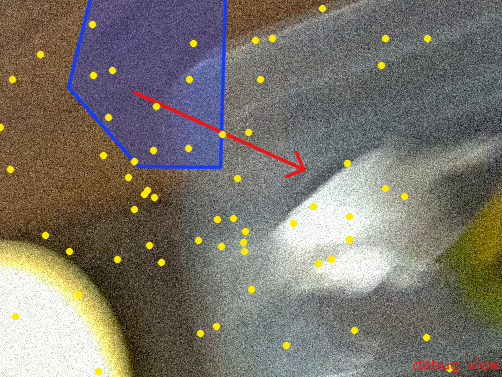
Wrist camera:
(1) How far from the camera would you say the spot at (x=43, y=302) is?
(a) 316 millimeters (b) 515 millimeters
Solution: (a)
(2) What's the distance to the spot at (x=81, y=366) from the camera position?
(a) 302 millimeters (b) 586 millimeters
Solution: (a)
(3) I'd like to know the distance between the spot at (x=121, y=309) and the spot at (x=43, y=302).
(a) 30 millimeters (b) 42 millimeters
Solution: (b)
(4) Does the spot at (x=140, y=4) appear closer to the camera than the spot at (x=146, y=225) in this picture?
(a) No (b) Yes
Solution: (a)
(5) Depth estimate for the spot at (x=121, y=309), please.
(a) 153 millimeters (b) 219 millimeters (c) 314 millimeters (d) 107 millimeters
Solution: (c)
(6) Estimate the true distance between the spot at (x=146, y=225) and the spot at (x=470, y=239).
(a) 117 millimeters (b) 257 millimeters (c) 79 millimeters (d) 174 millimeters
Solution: (d)
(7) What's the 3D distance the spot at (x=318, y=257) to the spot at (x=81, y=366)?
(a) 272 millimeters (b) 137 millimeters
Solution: (b)
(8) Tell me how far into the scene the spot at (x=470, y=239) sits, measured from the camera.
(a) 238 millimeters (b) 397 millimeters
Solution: (a)
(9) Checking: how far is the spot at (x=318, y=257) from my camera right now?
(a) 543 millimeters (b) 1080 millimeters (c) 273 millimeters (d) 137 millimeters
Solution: (c)
